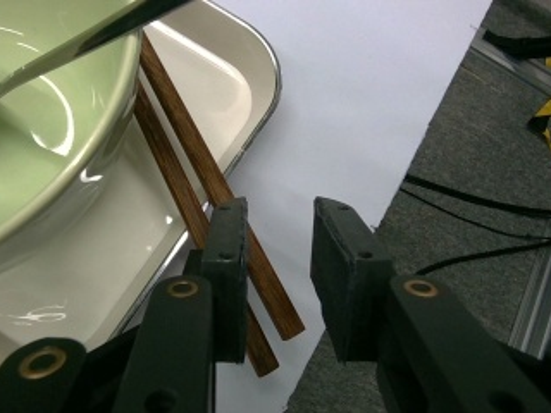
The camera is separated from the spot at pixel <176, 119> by 11 cm.
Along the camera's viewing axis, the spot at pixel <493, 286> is 86 cm out.
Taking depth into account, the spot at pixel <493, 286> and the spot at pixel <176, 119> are 93 cm apart.
